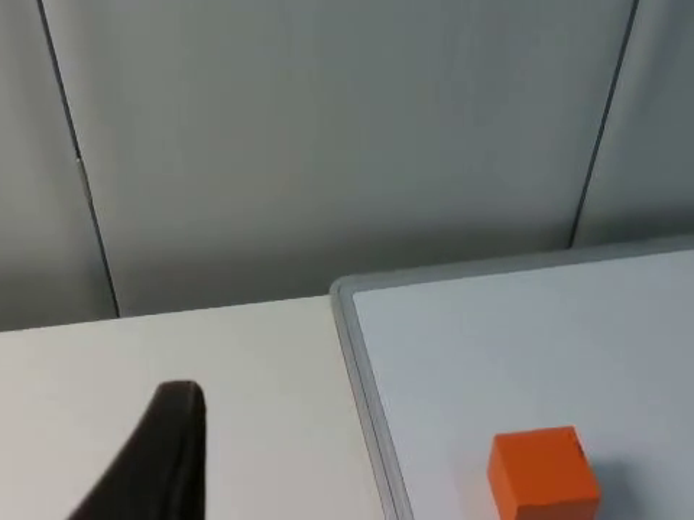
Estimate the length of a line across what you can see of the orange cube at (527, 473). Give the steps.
True span ≈ 6.4 cm
Edges: (487, 473), (593, 473)
Apparent span = 593 - 487 = 106 px
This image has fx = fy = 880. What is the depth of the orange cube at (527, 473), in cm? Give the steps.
Depth = focal length · true span / apparent span = 880 · 6.4 / 106 = 53.1 cm
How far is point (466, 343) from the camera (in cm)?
66.7
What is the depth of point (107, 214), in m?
0.705
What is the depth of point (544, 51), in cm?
62.2
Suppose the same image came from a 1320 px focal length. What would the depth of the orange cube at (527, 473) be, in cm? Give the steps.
Depth = focal length · true span / apparent span = 1320 · 6.4 / 106 = 79.7 cm
